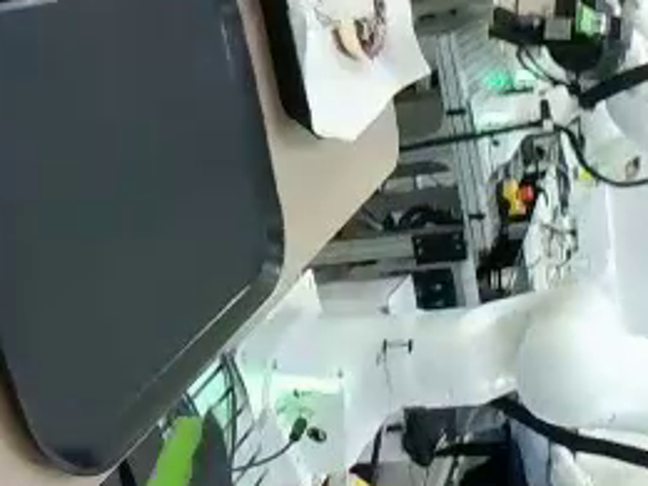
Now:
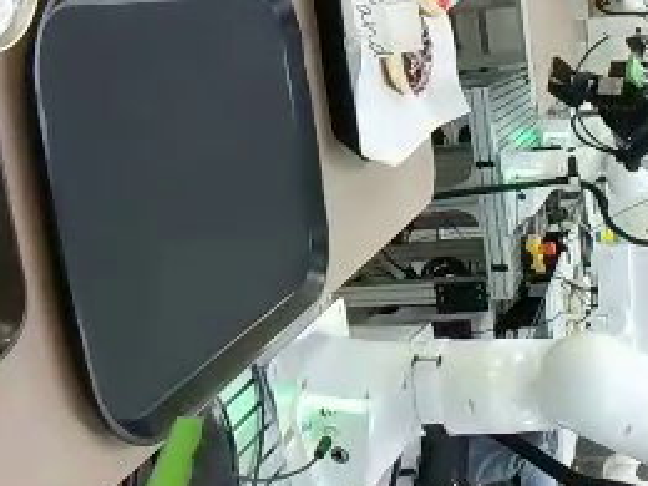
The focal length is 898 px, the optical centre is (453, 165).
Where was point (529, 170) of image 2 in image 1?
[502, 115]
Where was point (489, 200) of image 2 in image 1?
[462, 148]
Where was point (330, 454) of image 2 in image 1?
[306, 435]
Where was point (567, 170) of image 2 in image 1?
[539, 114]
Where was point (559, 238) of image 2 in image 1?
[536, 180]
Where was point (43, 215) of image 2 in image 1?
out of view
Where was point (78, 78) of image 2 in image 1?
out of view
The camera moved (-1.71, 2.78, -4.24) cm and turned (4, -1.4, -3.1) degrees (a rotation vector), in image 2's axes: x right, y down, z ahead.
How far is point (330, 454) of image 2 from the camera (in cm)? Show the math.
Same point in image 1: (306, 435)
Lens distortion: too large to triangulate
Depth ≈ 107.2 cm
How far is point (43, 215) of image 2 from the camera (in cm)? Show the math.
Same point in image 1: out of view, so can't triangulate
Depth ≈ 41.8 cm
